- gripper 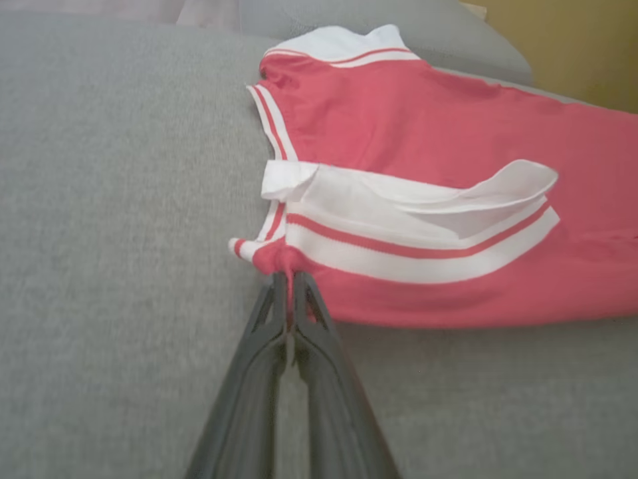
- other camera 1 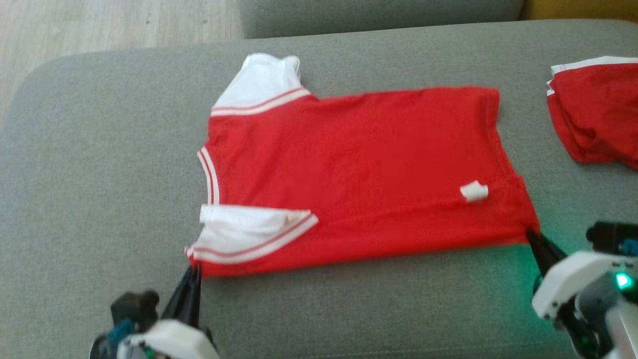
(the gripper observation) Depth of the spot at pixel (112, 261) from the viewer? 12.7 cm
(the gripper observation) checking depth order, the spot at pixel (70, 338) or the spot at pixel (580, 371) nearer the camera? the spot at pixel (70, 338)
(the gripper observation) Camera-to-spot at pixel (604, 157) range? 27.3 cm
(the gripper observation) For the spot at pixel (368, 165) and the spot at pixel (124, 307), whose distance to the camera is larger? the spot at pixel (368, 165)
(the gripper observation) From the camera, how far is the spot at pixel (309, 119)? 21.7 cm
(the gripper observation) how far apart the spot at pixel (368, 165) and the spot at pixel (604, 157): 21.3 cm
